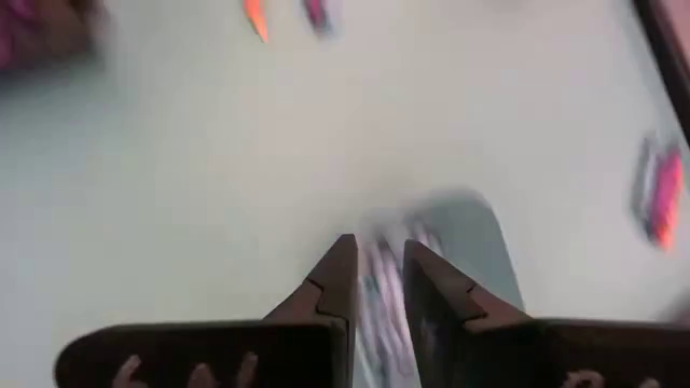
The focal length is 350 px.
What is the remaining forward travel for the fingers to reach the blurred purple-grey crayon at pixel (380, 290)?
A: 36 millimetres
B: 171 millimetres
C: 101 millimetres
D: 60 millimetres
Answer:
C
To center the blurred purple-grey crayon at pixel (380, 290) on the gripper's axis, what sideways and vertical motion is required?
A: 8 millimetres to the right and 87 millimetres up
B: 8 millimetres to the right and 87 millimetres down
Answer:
B
